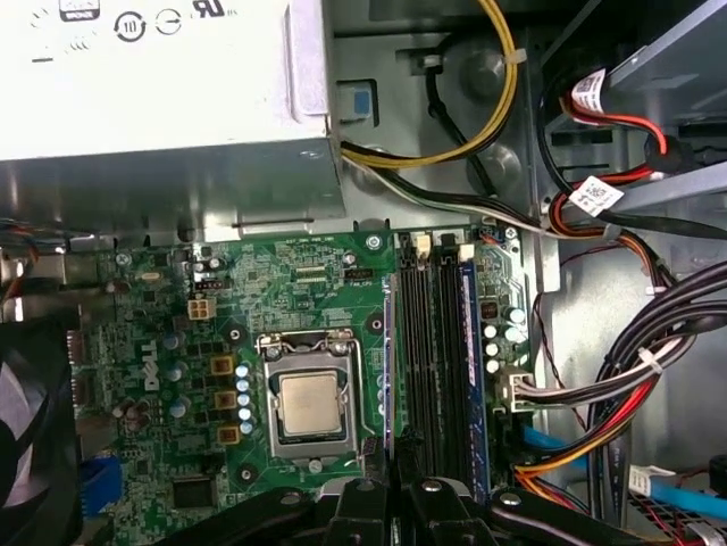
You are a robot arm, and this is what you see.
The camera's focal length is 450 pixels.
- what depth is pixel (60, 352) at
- 18.4 centimeters
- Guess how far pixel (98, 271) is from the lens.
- 23.8 centimeters
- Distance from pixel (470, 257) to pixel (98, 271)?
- 19.4 centimeters
